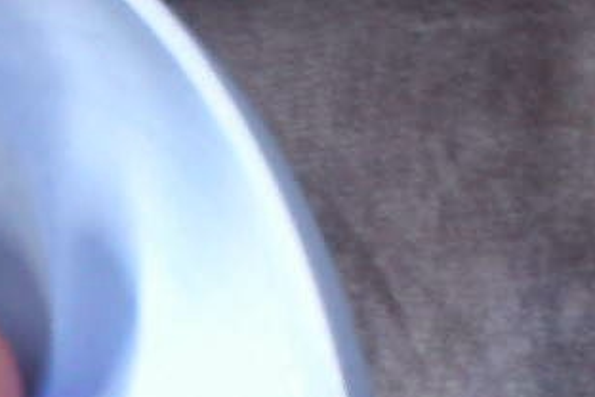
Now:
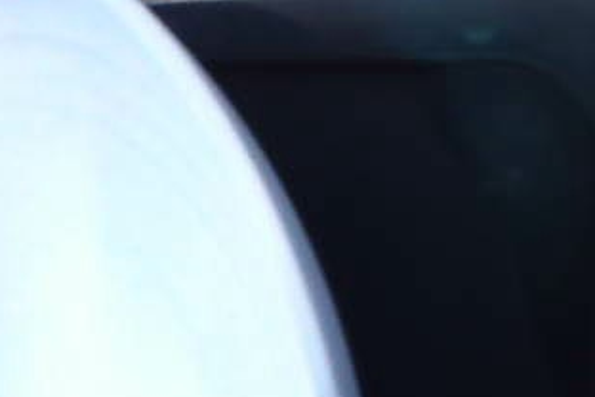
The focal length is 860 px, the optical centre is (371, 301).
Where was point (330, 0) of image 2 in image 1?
out of view
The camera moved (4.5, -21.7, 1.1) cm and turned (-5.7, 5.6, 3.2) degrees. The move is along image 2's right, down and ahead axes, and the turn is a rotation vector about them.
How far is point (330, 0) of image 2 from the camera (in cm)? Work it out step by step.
Same point in image 1: out of view, so can't triangulate
Depth by eye ≈ 12.3 cm
